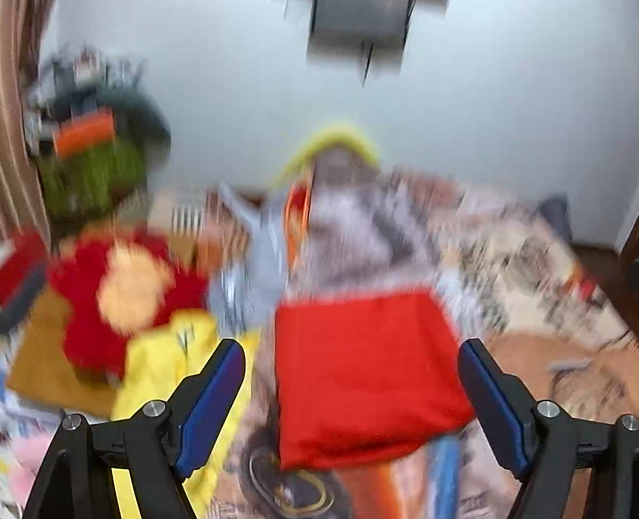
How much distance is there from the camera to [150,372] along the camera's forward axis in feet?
1.188

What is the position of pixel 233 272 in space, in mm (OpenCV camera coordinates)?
(-176, 27, 641)

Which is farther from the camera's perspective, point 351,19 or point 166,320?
point 351,19

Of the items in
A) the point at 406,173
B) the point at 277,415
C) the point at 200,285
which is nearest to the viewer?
the point at 277,415

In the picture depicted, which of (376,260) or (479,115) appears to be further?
(479,115)

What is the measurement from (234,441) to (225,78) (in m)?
1.453

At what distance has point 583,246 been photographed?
1.665 m

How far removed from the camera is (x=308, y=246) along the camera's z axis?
1.920ft

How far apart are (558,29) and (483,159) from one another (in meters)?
0.871

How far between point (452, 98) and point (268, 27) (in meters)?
0.901

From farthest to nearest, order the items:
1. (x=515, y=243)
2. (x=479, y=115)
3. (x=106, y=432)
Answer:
(x=479, y=115), (x=515, y=243), (x=106, y=432)

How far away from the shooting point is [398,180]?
759 millimetres

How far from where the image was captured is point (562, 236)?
52.90 inches

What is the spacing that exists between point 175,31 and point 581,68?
2.059m

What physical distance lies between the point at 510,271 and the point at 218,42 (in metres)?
1.453

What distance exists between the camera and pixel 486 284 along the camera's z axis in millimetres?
577

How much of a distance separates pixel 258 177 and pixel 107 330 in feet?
4.198

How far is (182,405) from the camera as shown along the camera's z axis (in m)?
0.082

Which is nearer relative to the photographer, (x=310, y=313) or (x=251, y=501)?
(x=251, y=501)

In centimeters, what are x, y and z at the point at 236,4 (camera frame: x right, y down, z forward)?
(-40.0, -111.9, 104.9)

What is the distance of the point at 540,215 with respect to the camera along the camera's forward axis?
141.7cm

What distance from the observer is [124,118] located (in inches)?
44.14

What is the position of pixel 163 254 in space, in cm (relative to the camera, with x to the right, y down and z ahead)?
(-27.4, -0.9, 51.5)
